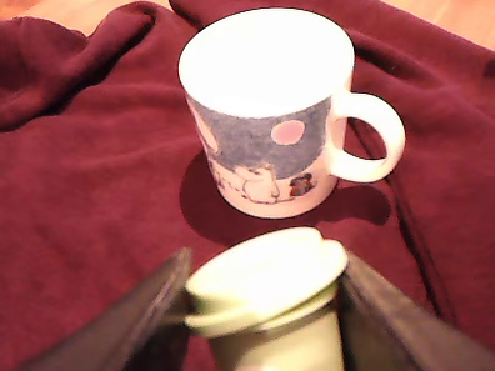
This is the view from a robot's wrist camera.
width of the coffee cup near [271, 124] in scene - 7.7 cm
estimated 3D distance, the coffee cup near [271, 124] to the capsule near [271, 311] - 14.7 cm
further back: the capsule near [271, 311] or the coffee cup near [271, 124] - the coffee cup
